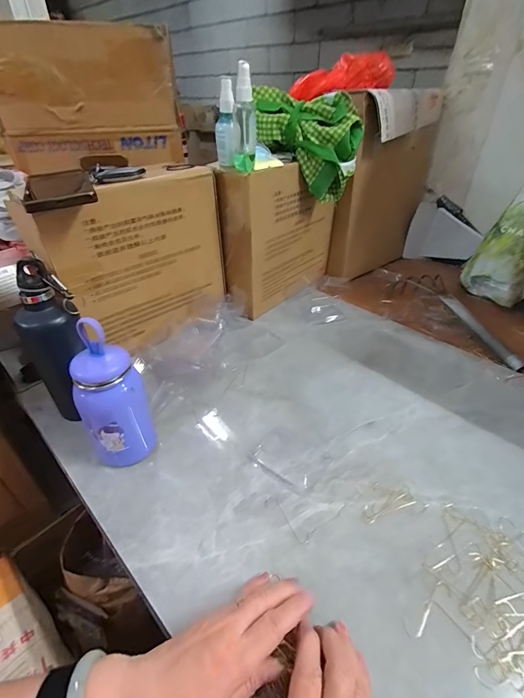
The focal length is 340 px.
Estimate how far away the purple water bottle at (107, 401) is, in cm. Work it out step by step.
Opposite edges: (87, 317), (129, 466)
Real size ≈ 17.9 cm
Size in the image = sqrt((129 - 87)^2 + (466 - 317)^2) = 155 px
Depth = focal length * real size / size in the image = 340 * 17.9 / 155 = 39.3 cm
